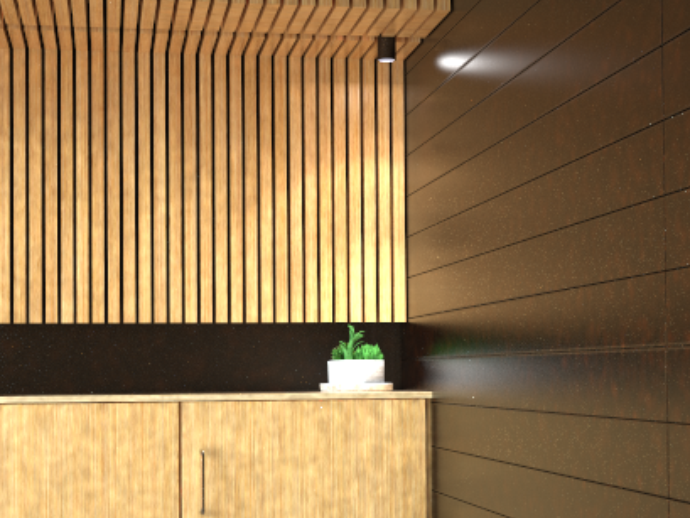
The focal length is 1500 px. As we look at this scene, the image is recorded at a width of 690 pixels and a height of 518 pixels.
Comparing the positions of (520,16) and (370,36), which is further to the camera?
(370,36)

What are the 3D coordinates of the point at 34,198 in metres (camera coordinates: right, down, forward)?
(-1.61, -0.31, 7.81)

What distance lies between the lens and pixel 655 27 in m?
4.44

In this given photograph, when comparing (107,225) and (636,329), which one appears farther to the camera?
(107,225)

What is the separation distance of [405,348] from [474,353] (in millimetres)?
1554

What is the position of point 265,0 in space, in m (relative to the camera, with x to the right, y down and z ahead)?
(-0.36, -1.19, 7.00)

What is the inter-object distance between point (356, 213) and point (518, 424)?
246 cm

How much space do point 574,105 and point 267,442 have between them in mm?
2801

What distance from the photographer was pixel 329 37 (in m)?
7.73

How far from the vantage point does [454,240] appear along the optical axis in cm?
698

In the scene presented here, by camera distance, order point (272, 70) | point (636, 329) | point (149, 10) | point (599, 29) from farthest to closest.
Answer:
1. point (272, 70)
2. point (149, 10)
3. point (599, 29)
4. point (636, 329)

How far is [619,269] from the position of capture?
472 cm

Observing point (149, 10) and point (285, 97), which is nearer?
point (149, 10)

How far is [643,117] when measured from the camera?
4.52 m

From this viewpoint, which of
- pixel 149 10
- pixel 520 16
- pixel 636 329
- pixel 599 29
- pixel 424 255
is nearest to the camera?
pixel 636 329

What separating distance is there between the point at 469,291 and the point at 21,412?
2.22 m

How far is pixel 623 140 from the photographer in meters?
4.70

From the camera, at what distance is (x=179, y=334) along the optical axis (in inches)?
318

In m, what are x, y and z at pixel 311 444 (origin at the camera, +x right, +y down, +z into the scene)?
(-0.17, 0.91, 7.34)

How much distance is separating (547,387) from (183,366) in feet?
10.0

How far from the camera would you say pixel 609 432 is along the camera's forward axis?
15.7 feet

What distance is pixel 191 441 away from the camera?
7244 millimetres

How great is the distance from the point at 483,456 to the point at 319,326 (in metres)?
1.99
